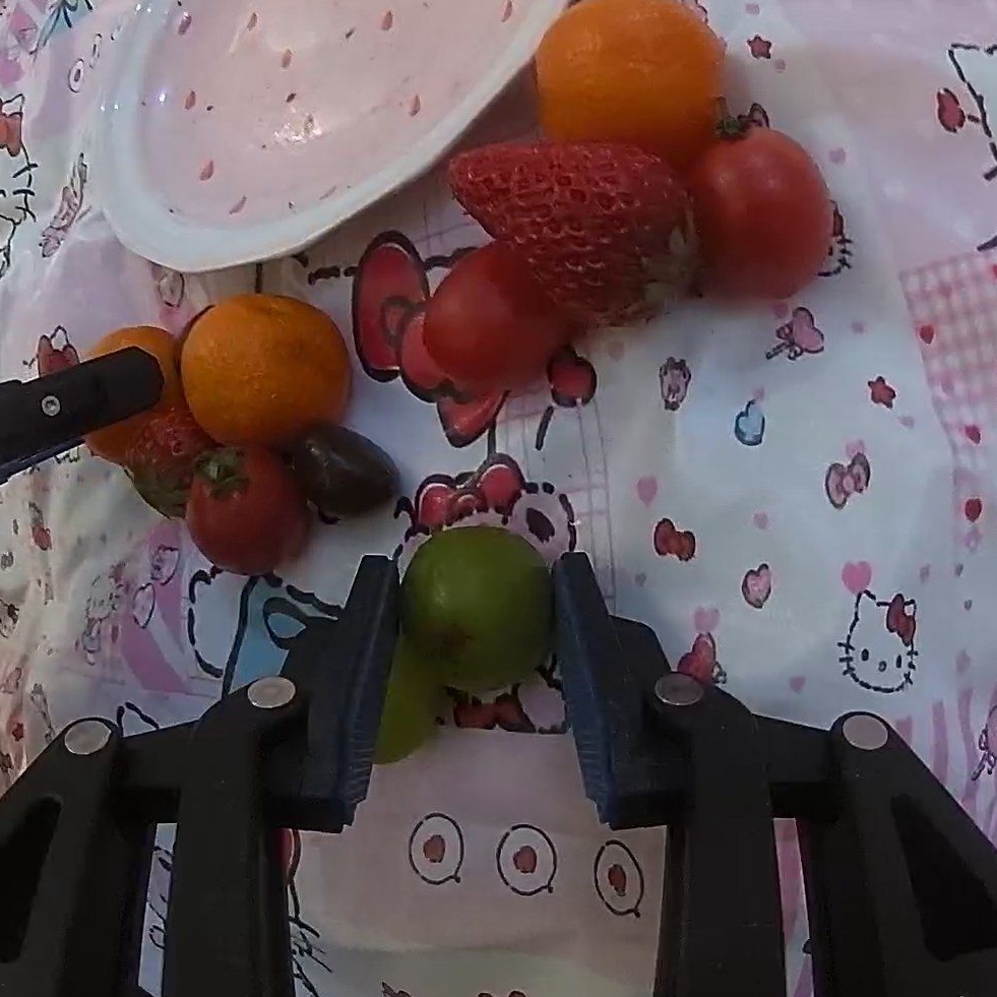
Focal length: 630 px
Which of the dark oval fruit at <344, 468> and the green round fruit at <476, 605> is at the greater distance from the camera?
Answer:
the dark oval fruit
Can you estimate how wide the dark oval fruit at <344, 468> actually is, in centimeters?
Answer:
2 cm
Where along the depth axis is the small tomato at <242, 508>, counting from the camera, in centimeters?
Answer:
13 cm
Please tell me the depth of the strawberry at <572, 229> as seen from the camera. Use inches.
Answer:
4 in
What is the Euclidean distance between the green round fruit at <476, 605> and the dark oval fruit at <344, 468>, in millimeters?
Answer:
46 mm
